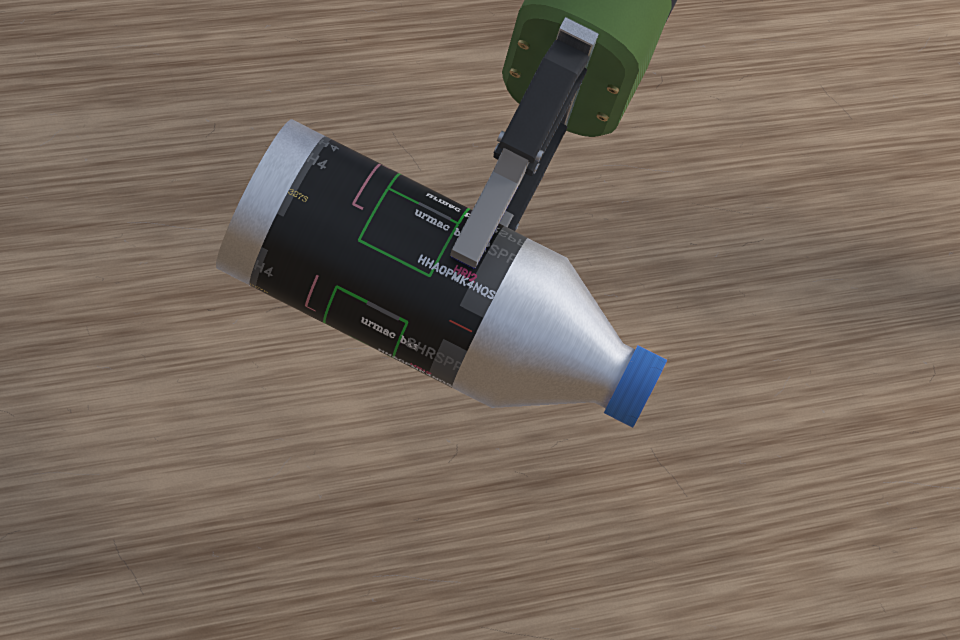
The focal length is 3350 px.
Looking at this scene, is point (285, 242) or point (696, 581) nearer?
point (285, 242)

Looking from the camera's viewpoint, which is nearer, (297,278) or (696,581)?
(297,278)

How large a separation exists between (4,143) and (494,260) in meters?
0.377

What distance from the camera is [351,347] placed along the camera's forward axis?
150.7 centimetres

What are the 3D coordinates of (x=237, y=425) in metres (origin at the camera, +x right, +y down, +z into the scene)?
(-0.105, 0.045, 1.443)

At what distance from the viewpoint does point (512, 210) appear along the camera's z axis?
1.372 metres

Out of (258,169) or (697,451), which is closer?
(258,169)

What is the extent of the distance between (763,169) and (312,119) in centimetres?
23.3

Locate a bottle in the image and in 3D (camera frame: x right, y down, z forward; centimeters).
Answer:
(419,297), at (-2.3, -0.9, 129.0)

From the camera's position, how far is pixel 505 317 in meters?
1.288

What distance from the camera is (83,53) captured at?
5.471 feet

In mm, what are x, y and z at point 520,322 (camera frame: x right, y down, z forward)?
(16, 1, 1288)

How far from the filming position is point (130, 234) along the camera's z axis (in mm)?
1546

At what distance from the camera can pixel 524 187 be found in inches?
54.06

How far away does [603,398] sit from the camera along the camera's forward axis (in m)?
1.311

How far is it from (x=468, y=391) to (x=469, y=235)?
0.217ft

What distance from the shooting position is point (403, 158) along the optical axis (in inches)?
64.83

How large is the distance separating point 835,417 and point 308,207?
348 mm
